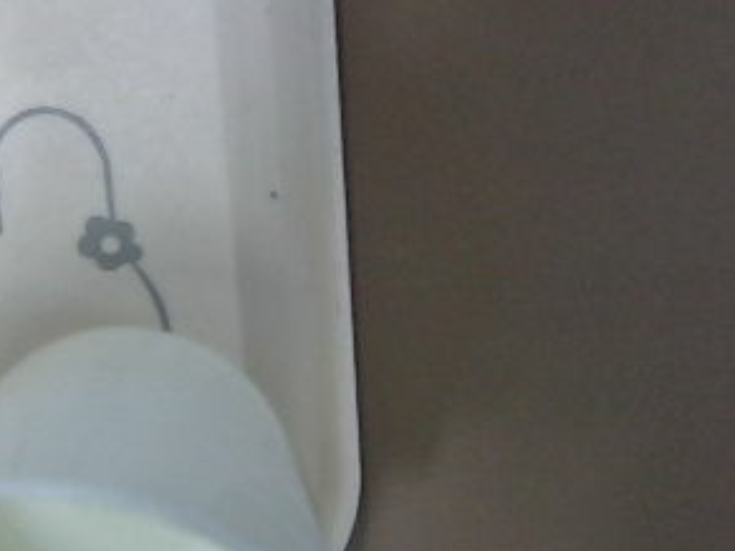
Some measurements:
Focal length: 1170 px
Estimate the camera's range to the point at (508, 534). In metres, please. A rough figure will do. Just the number.
=> 0.23
How far is the point at (6, 342) from me, looking through this camera, in metres? A rough figure will do. Just the number.
=> 0.20
What's the camera's distance to the point at (286, 163), in metres? A rough figure will do. Just the number.
=> 0.20
Is it more than 0.4 m from the camera to the point at (652, 115)? (yes/no)
=> No
In the actual world, the point at (286, 163) is how far from the point at (443, 296), in metres? A rough figure will do. Just the number.
=> 0.04
How far away does the point at (443, 296) sit from the point where this was shot, in metres? A rough figure will do. Just the number.
=> 0.21
Is the point at (473, 21) more distant from the camera than 0.4 m? (yes/no)
=> No
